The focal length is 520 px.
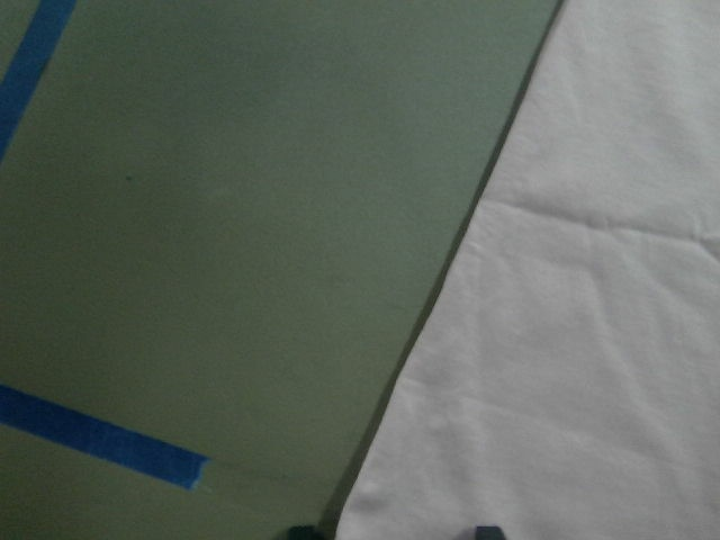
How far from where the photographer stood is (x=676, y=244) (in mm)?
170

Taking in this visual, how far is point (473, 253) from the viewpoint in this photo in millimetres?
165

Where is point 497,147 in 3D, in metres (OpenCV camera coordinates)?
(0.044, -0.040, 0.169)

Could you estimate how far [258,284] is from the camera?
160 millimetres

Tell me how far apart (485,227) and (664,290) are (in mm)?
61

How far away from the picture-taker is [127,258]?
158mm

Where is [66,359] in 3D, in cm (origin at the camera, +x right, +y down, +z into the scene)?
(-8.6, 2.5, 15.4)

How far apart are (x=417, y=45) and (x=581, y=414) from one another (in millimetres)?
128

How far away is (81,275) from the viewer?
6.16 inches

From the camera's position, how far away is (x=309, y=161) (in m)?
0.165

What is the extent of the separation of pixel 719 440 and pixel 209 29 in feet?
0.682

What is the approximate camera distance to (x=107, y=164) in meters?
0.160

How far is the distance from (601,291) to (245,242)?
113 mm

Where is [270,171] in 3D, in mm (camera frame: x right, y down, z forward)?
(-28, -32, 163)

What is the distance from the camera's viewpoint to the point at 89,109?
16.1 centimetres

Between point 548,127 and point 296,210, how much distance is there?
8.6 cm

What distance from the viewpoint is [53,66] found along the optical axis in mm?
162

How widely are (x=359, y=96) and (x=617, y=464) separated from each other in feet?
0.462
